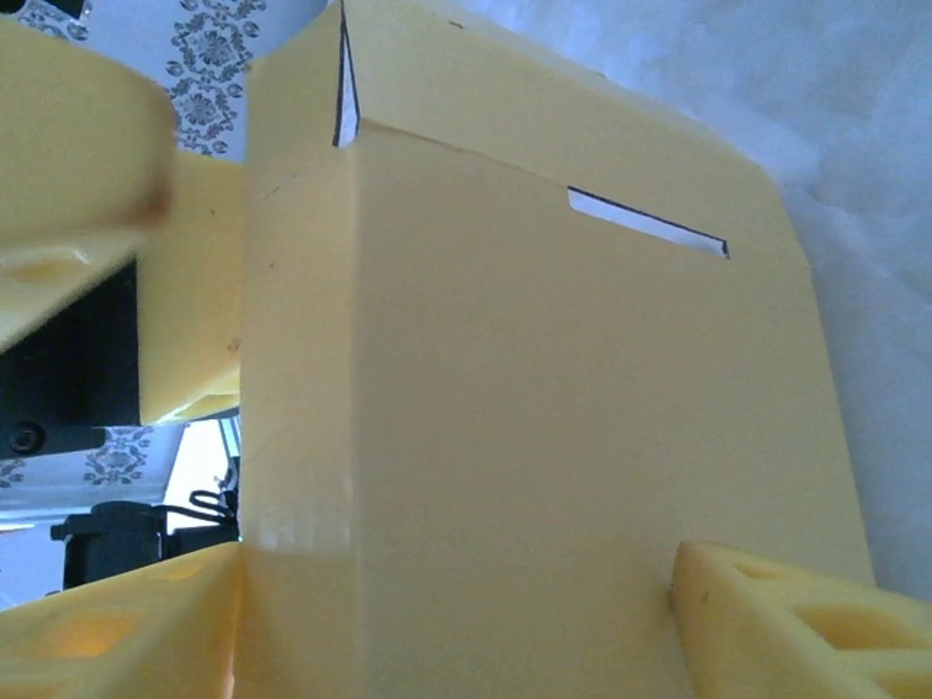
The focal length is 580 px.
tcp to the cardboard seen at x=513, y=392 along the approach axis, how far 0.9 cm
The cardboard seen at x=513, y=392, left or right of the fingertips, and how much? 0.7 cm right
What vertical jog, in the gripper's frame, puts the fingertips in line with the cardboard seen at x=513, y=392? 2.9 cm up
